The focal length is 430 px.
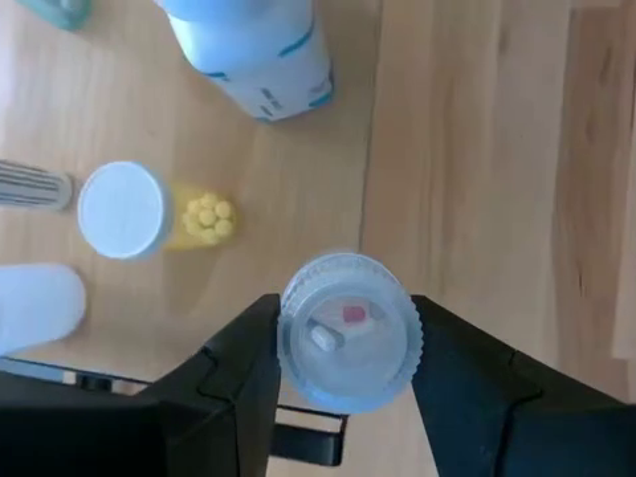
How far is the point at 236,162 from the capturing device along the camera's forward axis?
172 mm

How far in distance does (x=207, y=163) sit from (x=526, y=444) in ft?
0.491

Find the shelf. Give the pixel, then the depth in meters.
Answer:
[281, 186], 0.169 meters

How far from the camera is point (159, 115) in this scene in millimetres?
178

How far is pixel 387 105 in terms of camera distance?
0.305 m

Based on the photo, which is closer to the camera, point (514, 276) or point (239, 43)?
point (239, 43)

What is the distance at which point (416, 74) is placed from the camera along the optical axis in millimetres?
302

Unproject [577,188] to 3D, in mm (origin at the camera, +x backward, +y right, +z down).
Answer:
(-284, 171, -33)

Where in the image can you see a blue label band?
(298,41)

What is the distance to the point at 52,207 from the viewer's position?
0.588 ft

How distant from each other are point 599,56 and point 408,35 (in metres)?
0.124

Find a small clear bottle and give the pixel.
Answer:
(350, 330)

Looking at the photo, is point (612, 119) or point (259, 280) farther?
point (612, 119)

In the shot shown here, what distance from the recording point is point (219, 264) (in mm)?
173

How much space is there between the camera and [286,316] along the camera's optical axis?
0.092 m

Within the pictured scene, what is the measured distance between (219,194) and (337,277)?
9.7 centimetres

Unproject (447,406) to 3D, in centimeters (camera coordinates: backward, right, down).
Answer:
(-7.9, 2.4, 3.1)

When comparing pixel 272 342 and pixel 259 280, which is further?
pixel 259 280

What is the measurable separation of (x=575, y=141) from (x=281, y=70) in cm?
24.2

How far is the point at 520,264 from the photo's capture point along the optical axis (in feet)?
0.952
